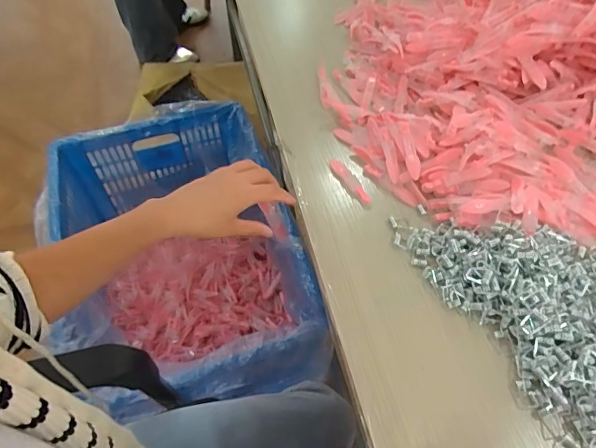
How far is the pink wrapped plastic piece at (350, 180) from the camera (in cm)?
51.2
